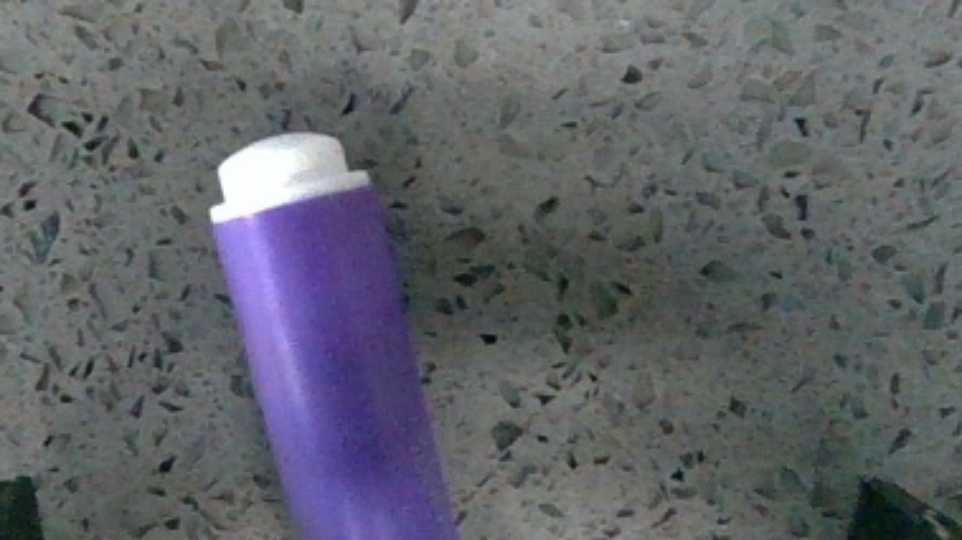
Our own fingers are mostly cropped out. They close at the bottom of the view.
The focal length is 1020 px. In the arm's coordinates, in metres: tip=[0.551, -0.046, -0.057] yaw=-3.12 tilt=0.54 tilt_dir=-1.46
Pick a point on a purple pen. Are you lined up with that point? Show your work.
Purple pen: pixel (303, 242)
Spot straight below the gripper: (434, 522)
Gap right in the image ≈ -0.012 m
Gap up in the image ≈ 0.026 m
Image right, in the arm's axes = (cos(yaw), sin(yaw)) = (cos(-3.12), sin(-3.12)) = (-1.000, -0.022)
Image up, in the arm's axes = (-sin(yaw), cos(yaw)) = (0.022, -1.000)
Move = gap right · image right + gap up · image up = -0.012 · (-1.000, -0.022) + 0.026 · (0.022, -1.000) = (0.013, -0.026) m
Target = tip + move = (0.551, -0.046) + (0.013, -0.026) = (0.564, -0.072) m
Length of the move = √(0.013² + (-0.026)²) = 0.029 m
Lined up (within 0.02 m)? 0.029 ≥ 0.02, so no
